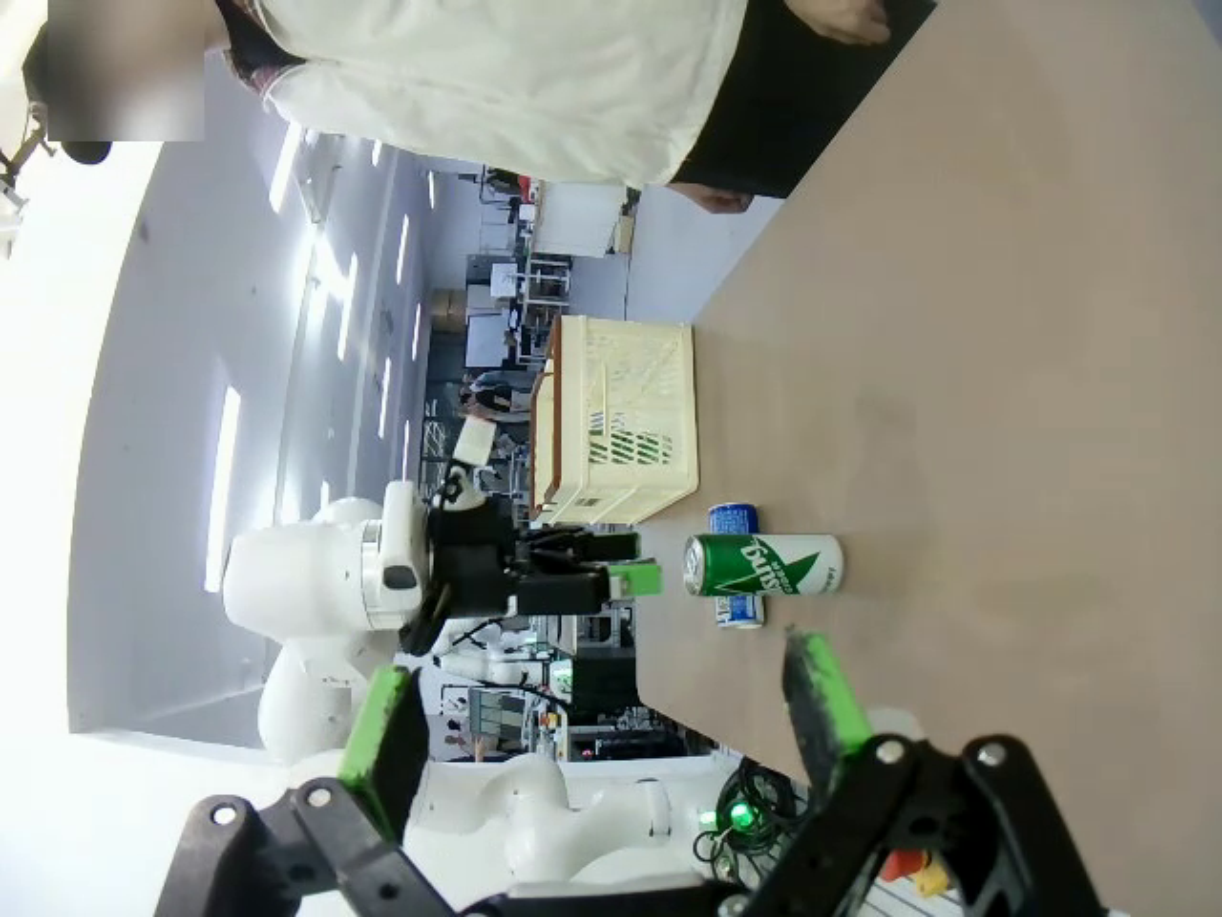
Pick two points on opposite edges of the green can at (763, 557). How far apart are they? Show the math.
Actual span ~ 5.1 cm
Endpoints: (763, 535), (763, 595)
Span in pixels = 595 - 535 = 60 px
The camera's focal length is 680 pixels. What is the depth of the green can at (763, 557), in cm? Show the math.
Distance = focal length * actual span / span in pixels = 680 * 5.1 / 60 = 57.8 cm
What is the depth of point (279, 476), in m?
3.616
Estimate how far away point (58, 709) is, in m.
1.591
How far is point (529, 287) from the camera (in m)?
4.808
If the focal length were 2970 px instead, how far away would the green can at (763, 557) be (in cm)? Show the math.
Distance = focal length * actual span / span in pixels = 2970 * 5.1 / 60 = 252.4 cm
